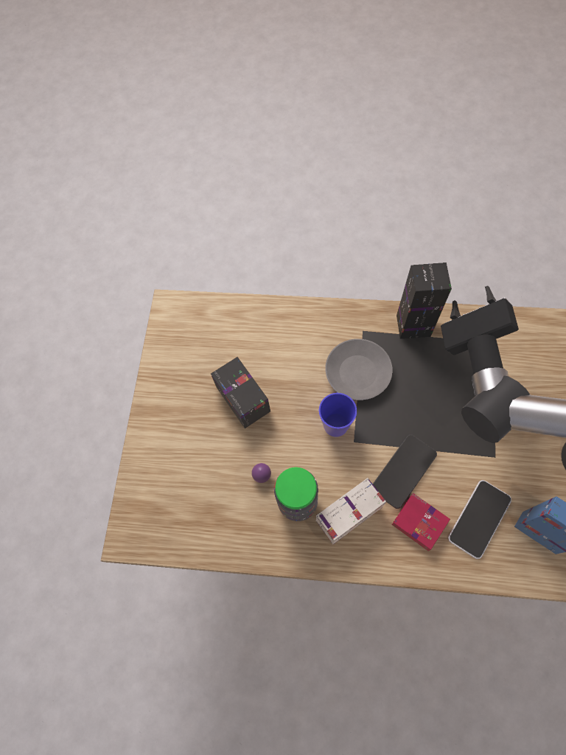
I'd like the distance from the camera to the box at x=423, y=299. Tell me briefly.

The camera is 1.17m from the box at x=423, y=299.

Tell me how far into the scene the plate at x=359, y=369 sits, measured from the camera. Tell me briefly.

Roughly 1.31m.

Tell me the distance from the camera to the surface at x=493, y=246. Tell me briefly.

Maybe 2.42m.

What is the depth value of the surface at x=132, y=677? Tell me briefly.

Close to 1.84m.

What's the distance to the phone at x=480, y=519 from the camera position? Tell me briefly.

Somewhere near 1.16m.

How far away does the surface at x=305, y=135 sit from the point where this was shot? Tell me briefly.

The depth is 2.71m.

